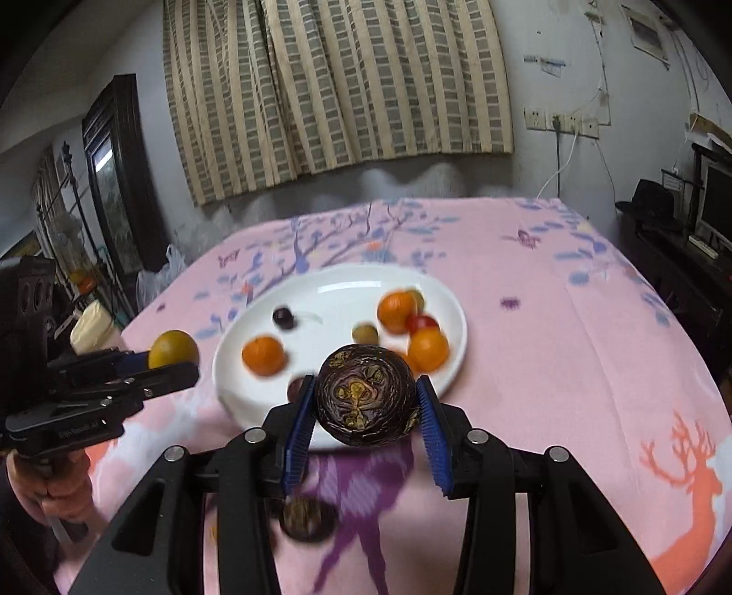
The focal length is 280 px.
Operator: Looking at the dark purple wrinkled fruit @ column 366, row 396, how wide is it?
Robot: About 1.6 inches, judging by the image.
